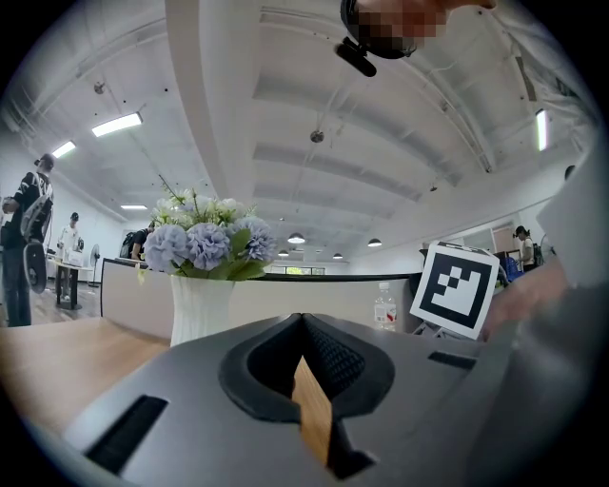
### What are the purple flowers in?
A white vase

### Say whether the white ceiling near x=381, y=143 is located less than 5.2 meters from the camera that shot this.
yes

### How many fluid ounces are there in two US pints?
32 fluid ounces

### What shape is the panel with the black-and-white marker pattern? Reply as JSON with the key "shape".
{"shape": "square"}

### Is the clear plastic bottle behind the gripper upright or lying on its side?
The bottle is standing upright.

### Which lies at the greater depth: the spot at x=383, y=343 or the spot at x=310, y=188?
spot at x=310, y=188

